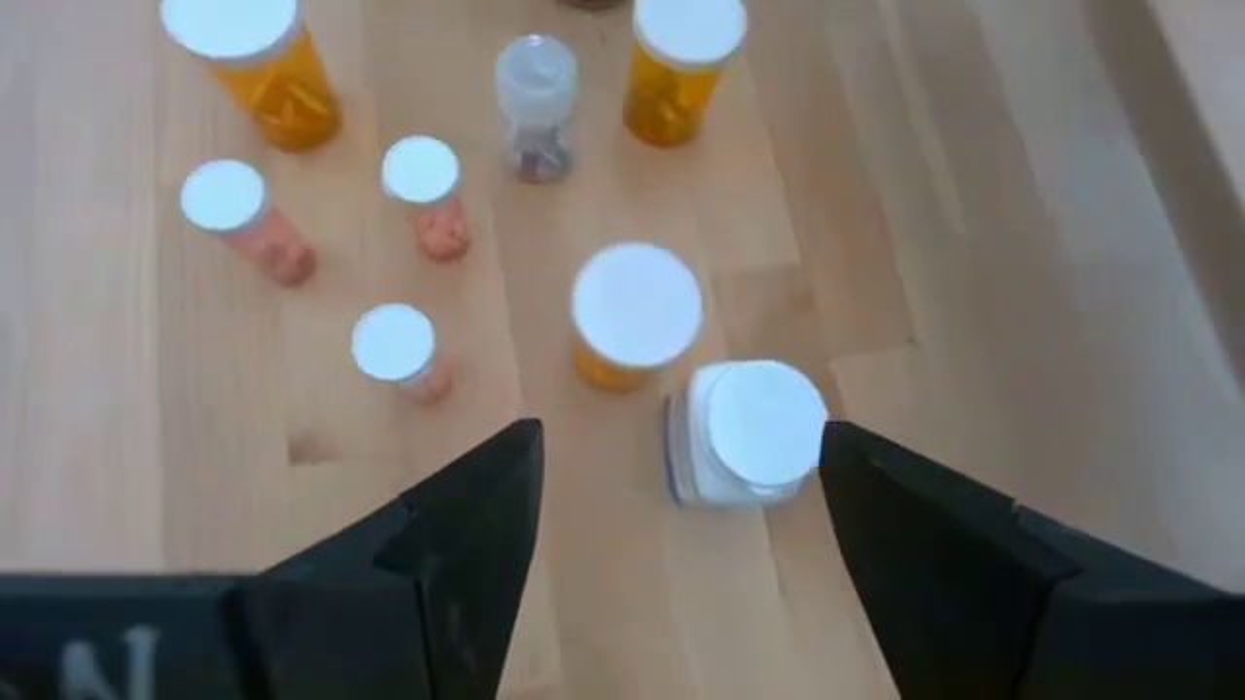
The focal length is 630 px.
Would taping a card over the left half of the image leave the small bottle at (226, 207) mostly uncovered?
no
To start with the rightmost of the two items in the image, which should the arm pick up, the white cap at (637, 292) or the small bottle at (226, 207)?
the white cap
